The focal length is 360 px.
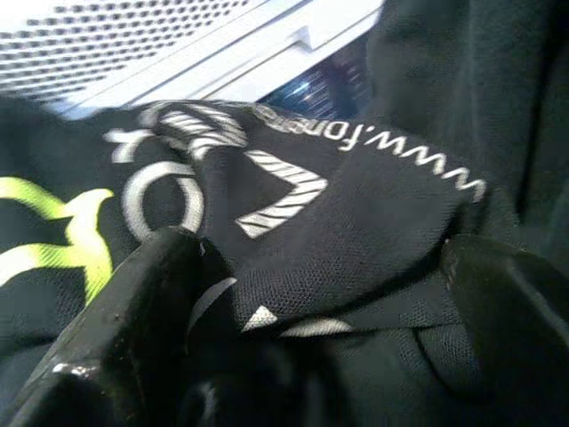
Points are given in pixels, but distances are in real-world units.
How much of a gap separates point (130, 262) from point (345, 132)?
9.2 centimetres

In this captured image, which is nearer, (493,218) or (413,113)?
(493,218)

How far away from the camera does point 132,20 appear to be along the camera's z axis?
0.22 metres

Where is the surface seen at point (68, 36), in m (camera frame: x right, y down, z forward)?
(-0.127, -0.101, 0.208)

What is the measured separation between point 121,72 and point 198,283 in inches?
8.33

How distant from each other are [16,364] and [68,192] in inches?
2.06

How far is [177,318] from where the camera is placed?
3.14 inches

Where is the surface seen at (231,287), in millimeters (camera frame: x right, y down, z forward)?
(-14, 19, 90)

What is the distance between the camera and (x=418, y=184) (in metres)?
0.10

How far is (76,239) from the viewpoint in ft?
0.32

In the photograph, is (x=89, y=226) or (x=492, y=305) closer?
(x=492, y=305)

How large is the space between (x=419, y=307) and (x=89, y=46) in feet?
0.77

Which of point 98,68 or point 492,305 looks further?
point 98,68

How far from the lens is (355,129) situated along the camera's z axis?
13.4cm

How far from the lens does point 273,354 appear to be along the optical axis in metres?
0.09

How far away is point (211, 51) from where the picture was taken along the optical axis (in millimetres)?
274

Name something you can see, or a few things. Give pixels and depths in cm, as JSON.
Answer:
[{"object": "black garment", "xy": [356, 205], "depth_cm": 10.1}]

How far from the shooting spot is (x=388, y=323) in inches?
3.81
